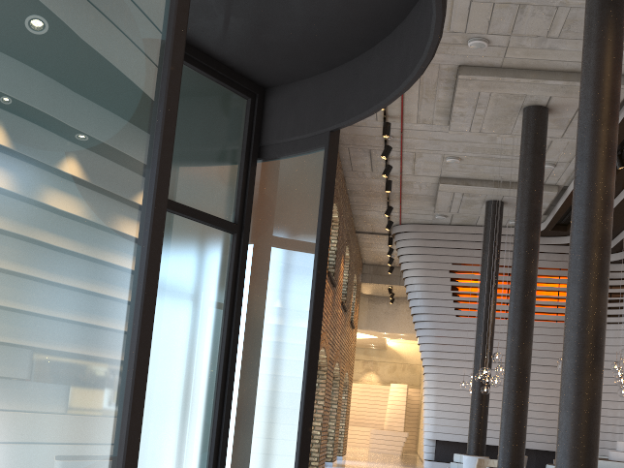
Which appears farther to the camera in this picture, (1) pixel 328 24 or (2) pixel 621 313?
(2) pixel 621 313

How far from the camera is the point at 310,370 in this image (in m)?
3.57

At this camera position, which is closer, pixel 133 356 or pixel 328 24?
pixel 133 356

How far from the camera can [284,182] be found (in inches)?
157

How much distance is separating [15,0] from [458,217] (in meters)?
19.2

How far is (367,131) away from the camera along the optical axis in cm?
1496

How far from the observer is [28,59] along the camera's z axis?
1.37m

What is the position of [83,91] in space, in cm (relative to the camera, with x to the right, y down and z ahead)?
(-36, -22, 140)

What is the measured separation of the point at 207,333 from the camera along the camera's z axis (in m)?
3.78

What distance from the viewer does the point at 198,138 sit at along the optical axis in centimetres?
380

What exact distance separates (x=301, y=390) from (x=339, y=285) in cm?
1522

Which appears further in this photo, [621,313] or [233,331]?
[621,313]

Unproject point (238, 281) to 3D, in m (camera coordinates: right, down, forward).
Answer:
(-0.33, 0.22, 3.92)

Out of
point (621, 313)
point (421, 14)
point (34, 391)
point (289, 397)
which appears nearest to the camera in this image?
point (34, 391)

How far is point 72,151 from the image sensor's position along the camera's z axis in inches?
54.3

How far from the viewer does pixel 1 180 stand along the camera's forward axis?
4.32ft

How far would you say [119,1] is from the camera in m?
1.46

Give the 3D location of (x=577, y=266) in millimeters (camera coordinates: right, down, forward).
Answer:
(2440, 300, 7777)

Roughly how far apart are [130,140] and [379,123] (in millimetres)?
13274

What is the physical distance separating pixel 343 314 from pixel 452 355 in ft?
9.32

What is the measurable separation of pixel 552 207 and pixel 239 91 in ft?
53.2

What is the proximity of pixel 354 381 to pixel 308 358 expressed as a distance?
38.1m

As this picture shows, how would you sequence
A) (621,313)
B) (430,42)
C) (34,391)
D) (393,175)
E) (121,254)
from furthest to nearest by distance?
(621,313) > (393,175) > (430,42) > (121,254) > (34,391)
